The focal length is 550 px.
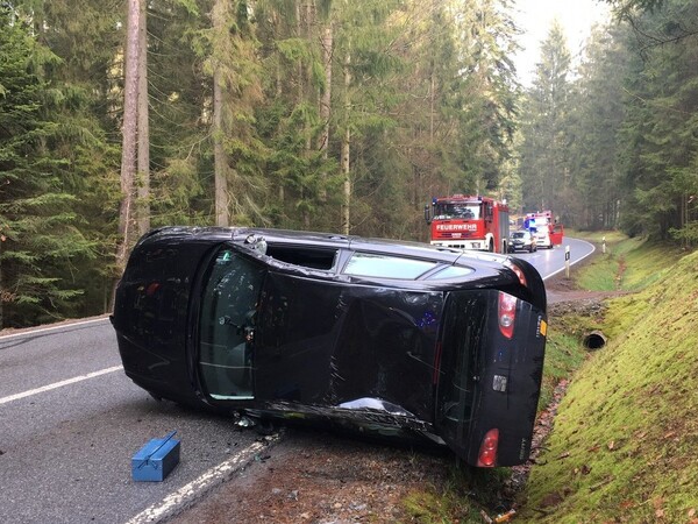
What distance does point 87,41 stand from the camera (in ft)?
56.8

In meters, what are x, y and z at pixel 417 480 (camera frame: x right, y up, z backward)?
(0.51, -1.63, -4.09)

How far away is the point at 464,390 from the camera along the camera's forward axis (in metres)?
3.96

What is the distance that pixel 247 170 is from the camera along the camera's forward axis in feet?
62.2

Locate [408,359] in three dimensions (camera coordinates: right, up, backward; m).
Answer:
(0.45, -0.73, -4.10)

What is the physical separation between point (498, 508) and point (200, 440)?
255 cm

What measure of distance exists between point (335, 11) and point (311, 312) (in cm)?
1894

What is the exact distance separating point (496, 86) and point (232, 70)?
32148 mm

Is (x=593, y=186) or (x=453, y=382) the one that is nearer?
(x=453, y=382)

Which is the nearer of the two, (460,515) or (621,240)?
(460,515)

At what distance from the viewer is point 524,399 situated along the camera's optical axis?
13.0 ft

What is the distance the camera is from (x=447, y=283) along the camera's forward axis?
13.5 ft

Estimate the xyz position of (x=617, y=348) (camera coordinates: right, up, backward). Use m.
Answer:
(4.27, -1.38, -8.52)

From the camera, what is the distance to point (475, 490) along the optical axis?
171 inches

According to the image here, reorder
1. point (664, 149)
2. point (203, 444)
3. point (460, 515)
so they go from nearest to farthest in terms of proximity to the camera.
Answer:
point (460, 515)
point (203, 444)
point (664, 149)

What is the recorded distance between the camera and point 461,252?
4.67 m

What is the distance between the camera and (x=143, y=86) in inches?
656

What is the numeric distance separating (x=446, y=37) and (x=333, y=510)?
112 feet

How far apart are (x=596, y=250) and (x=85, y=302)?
107ft

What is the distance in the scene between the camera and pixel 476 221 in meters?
24.5

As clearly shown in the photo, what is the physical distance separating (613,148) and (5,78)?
161 feet

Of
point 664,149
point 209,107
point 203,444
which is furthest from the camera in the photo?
point 664,149

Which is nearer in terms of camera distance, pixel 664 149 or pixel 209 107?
pixel 209 107
